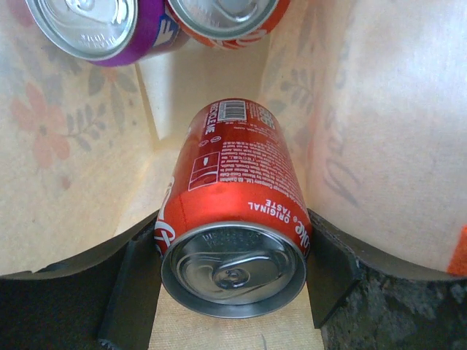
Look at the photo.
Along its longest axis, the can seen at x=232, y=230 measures 10.8 centimeters.
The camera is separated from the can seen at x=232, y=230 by 9.5 centimeters.
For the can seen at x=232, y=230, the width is 5.8 centimeters.
